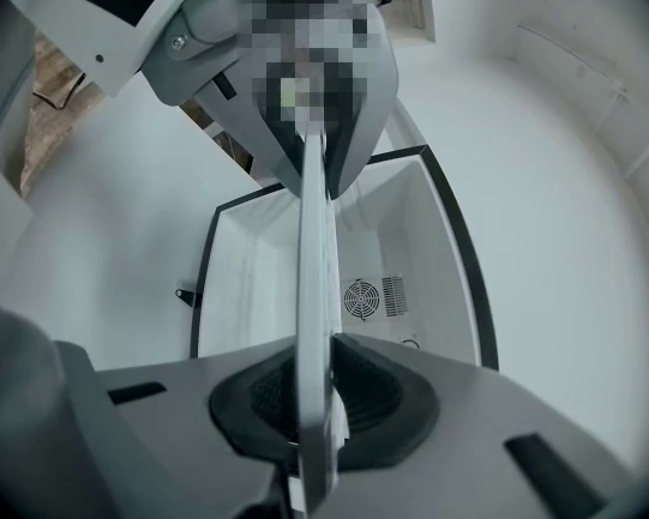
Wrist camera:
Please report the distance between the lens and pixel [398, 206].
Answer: approx. 36.2 cm
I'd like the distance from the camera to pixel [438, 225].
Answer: approx. 22.5 cm
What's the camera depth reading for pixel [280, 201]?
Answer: approx. 35.2 cm
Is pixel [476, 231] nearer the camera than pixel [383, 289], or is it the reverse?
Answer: pixel [383, 289]
